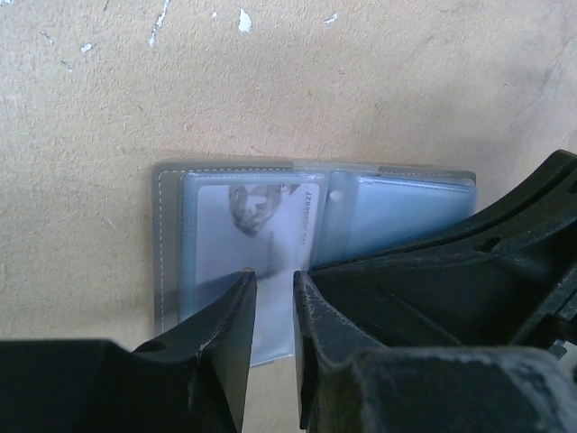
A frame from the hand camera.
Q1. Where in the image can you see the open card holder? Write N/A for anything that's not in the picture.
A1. (168,257)

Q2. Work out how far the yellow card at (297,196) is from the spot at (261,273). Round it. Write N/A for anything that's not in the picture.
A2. N/A

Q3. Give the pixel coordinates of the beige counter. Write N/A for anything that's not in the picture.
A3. (270,81)

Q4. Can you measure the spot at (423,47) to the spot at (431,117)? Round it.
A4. 0.03 m

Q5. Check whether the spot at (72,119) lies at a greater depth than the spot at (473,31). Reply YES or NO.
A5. NO

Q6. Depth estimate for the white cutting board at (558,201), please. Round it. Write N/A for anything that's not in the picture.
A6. N/A

